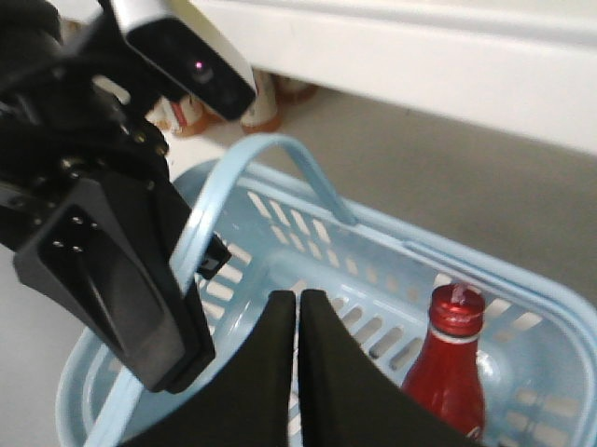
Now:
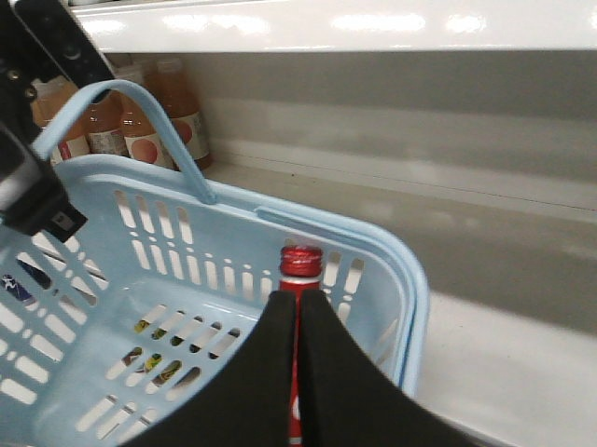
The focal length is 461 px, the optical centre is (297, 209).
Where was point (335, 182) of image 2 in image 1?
[457, 132]
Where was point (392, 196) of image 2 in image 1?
[528, 158]
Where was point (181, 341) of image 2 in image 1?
hidden
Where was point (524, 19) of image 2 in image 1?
out of view
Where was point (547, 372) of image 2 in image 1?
out of view
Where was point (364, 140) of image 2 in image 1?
hidden
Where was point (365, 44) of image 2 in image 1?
[547, 136]
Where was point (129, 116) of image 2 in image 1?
hidden
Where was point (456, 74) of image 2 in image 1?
out of view
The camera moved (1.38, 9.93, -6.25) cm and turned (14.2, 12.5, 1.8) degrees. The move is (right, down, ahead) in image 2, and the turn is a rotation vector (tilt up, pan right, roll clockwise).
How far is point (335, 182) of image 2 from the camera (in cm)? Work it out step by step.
In image 1: (457, 132)
Lens distortion: small
Corrected for the turn = (457, 132) rotated by (-14.2, -12.5, -1.8) degrees = (349, 245)
Disparity in y = 245 - 182 = 63 px
Pixels from centre = 245 - 209 = 36 px
Depth = (focal length * move down - pixels from centre * move ahead) / disparity = (461 * 9.93 - 36 * (-6.25)) / 63 = (4577.73 - (-225)) / 63 = 4802.73 / 63 = 76.2 cm
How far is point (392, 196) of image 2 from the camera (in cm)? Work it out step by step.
In image 1: (528, 158)
Lens distortion: small
Corrected for the turn = (528, 158) rotated by (-14.2, -12.5, -1.8) degrees = (413, 268)
Disparity in y = 268 - 196 = 72 px
Pixels from centre = 268 - 209 = 59 px
Depth = (focal length * move down - pixels from centre * move ahead) / disparity = (461 * 9.93 - 59 * (-6.25)) / 72 = (4577.73 - (-368.75)) / 72 = 4946.48 / 72 = 68.7 cm
